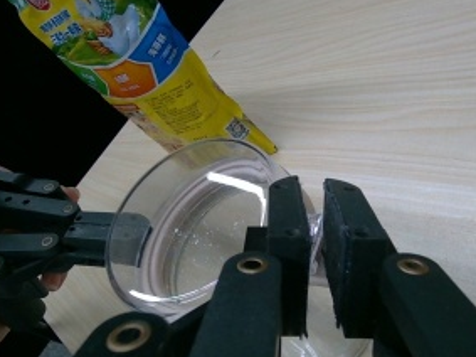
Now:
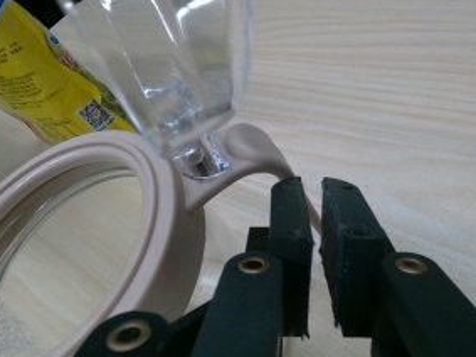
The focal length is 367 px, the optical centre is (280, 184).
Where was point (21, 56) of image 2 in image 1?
[191, 89]
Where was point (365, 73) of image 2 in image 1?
[454, 58]
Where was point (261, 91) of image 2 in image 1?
[362, 91]
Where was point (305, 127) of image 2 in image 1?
[410, 109]
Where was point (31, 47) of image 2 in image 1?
[198, 82]
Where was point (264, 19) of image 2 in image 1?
[348, 35]
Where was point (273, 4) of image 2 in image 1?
[352, 22]
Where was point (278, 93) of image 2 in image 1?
[378, 89]
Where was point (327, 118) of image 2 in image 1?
[428, 99]
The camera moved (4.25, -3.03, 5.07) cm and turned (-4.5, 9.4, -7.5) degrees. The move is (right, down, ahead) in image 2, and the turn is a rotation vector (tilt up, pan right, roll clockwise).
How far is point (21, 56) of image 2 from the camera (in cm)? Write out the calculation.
Match in image 1: (191, 89)
Lens distortion: small
With the camera's turn undone = (191, 89) rotated by (4.5, -9.4, 7.5) degrees = (137, 36)
Parallax in x = 137 - 21 = 116 px
Pixels from centre = 137 - 280 = -143 px
Depth = (focal length · move right - pixels from centre · move ahead) / parallax = (367 · 4.25 - (-143) · 5.07) / 116 = (1559.75 - (-725.01)) / 116 = 2284.76 / 116 = 19.7 cm
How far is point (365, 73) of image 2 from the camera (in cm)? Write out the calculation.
Match in image 1: (454, 58)
Lens distortion: small
With the camera's turn undone = (454, 58) rotated by (4.5, -9.4, 7.5) degrees = (405, 54)
Parallax in x = 405 - 365 = 40 px
Pixels from centre = 405 - 280 = 125 px
Depth = (focal length · move right - pixels from centre · move ahead) / parallax = (367 · 4.25 - 125 · 5.07) / 40 = (1559.75 - 633.75) / 40 = 926 / 40 = 23.1 cm
